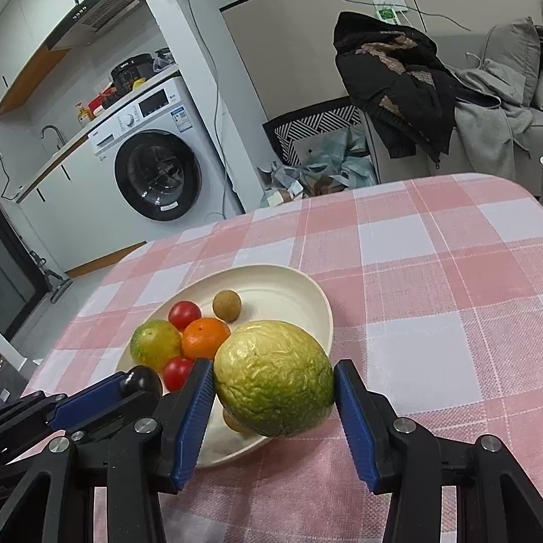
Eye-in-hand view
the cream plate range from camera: 27.7 centimeters
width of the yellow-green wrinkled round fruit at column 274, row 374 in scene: 4.5 centimeters
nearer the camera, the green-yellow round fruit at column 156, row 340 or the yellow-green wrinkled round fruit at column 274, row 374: the yellow-green wrinkled round fruit
